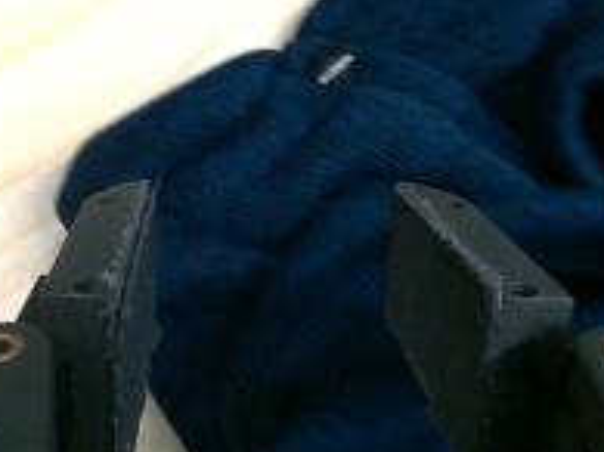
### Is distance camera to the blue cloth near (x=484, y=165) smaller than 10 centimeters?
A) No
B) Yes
A

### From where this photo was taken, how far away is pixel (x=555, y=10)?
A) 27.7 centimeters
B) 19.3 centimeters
B

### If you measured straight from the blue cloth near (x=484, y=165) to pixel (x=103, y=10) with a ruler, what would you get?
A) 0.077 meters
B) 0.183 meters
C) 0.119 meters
C

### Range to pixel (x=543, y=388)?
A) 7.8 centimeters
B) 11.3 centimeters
A

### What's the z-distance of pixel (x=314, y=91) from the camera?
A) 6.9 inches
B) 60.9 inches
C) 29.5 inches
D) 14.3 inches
A

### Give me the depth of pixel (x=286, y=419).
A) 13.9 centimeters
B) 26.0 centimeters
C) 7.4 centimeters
A

